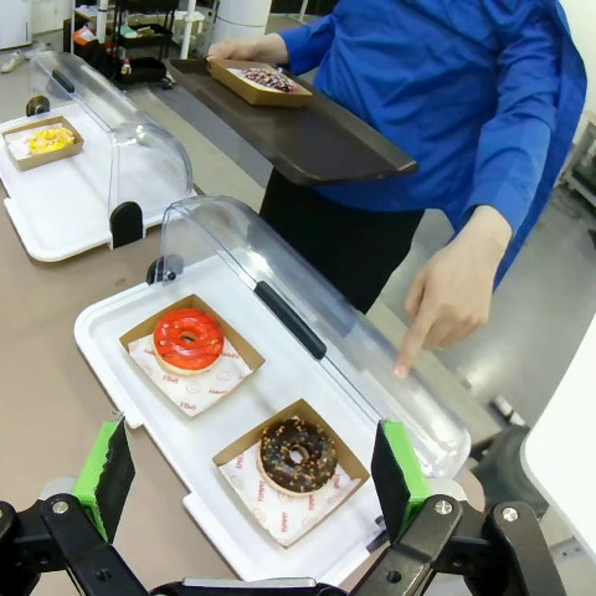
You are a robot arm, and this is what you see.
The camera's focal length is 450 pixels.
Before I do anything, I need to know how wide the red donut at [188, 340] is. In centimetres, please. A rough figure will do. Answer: About 9 centimetres
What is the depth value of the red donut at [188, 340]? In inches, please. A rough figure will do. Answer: About 22 inches
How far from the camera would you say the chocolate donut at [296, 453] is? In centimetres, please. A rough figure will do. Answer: About 50 centimetres
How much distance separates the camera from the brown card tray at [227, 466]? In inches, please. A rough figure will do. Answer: About 19 inches
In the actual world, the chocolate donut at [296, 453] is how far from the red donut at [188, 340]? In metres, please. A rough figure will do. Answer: About 0.19 metres
